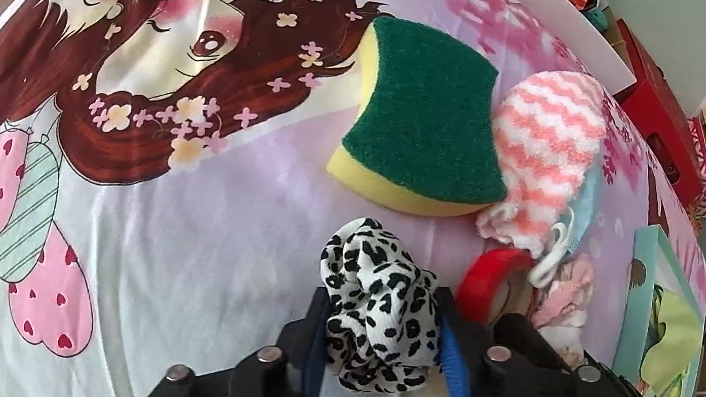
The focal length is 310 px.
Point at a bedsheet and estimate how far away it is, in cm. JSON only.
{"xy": [168, 88], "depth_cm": 11.6}
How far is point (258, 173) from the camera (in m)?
0.125
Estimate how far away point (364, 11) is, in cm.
17.1
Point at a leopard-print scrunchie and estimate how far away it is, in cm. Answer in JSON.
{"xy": [382, 326], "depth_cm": 9.3}
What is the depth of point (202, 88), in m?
0.123
